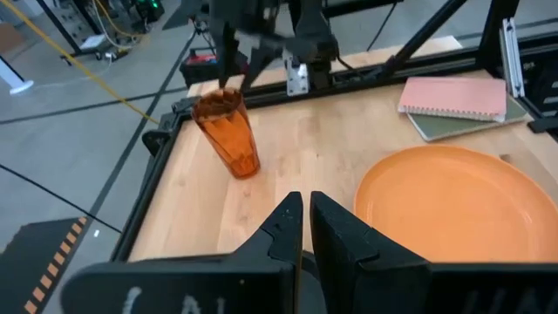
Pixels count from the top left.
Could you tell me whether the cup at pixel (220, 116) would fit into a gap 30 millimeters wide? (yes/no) no
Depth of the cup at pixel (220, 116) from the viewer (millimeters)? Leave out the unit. 490
